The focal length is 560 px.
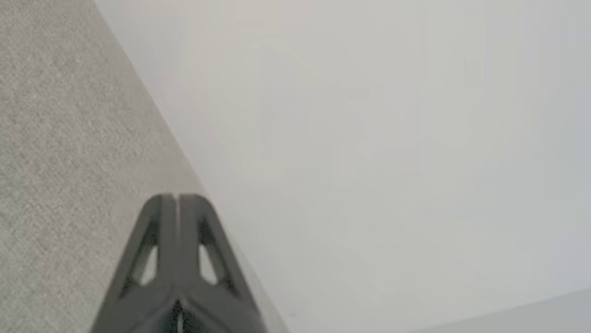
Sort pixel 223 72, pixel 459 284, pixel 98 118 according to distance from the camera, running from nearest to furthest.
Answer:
pixel 98 118 < pixel 223 72 < pixel 459 284

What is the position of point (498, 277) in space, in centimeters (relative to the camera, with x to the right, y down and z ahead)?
(26.6, 14.9, 83.2)

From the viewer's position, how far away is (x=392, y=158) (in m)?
0.699

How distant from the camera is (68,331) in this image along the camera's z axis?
23.0cm

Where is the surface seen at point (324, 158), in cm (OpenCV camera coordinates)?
(3.1, -1.0, 70.1)

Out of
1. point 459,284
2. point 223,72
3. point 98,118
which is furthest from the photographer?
point 459,284

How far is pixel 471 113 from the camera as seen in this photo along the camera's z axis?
0.649 m

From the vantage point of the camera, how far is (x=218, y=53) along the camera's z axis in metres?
0.605

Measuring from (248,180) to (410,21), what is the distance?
0.278 metres

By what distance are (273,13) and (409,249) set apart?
0.389 m

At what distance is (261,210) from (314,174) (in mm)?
92

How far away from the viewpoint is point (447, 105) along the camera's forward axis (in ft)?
2.116

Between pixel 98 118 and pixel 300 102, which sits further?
pixel 300 102

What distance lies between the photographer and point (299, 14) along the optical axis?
57.6 cm

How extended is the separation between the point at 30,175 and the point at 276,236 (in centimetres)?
56.4

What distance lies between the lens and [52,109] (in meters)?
0.272

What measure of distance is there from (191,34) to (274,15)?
0.091 m

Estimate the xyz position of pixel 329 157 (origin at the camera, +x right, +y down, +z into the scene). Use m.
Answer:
(0.037, -0.011, 0.699)

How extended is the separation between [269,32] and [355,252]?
1.163 feet

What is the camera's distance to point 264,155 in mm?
695

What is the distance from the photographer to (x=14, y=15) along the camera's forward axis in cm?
26.9

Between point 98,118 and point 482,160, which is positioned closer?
point 98,118
